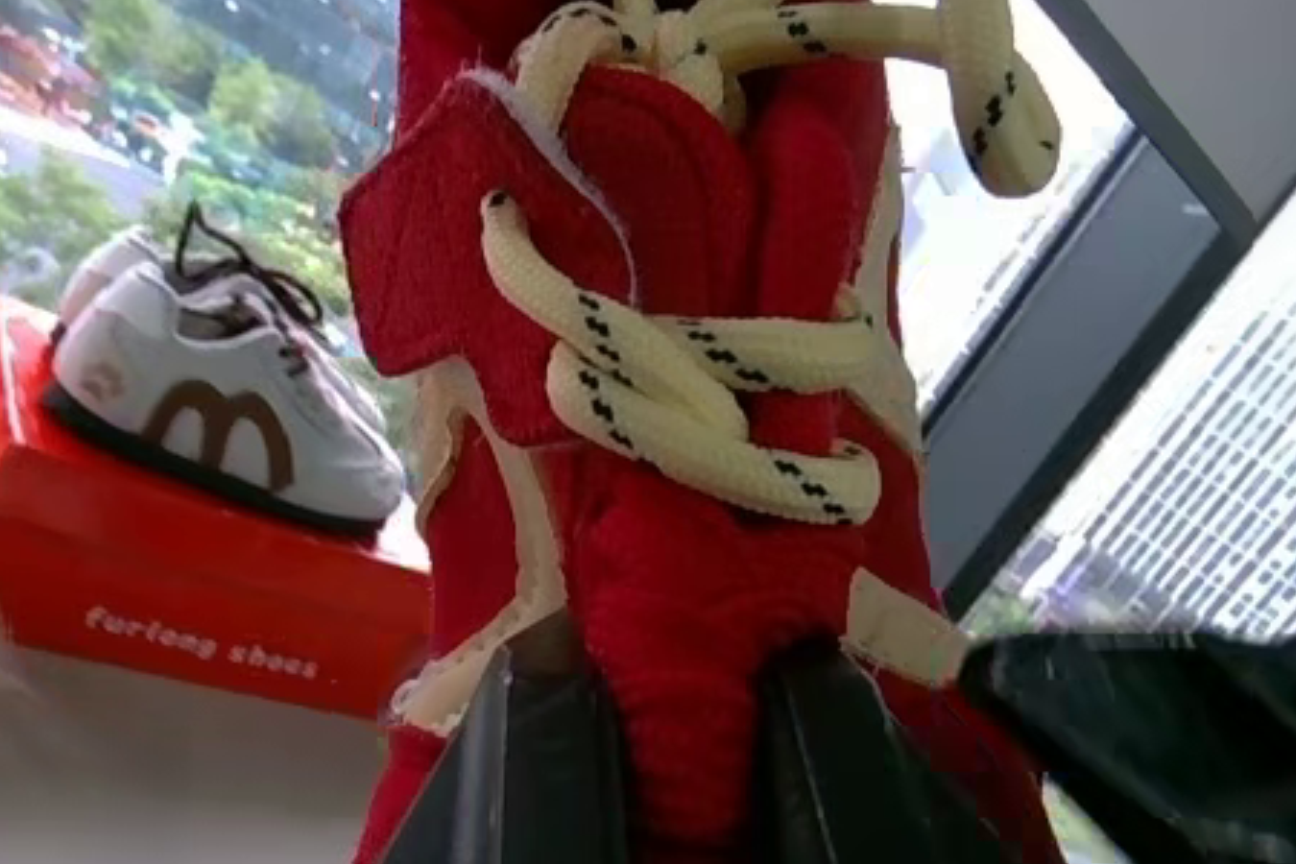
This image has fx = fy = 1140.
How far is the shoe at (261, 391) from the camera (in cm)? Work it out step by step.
Physical size ~ 11.0 cm
Endpoints: (69, 327), (367, 426)
Size in the image = sqrt((367 - 69)**2 + (426 - 327)**2) = 314 px
Depth = focal length * physical size / size in the image = 1140 * 11.0 / 314 = 39.9 cm
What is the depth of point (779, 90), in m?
0.10
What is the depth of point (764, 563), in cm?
8.3
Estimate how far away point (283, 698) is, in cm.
47.8
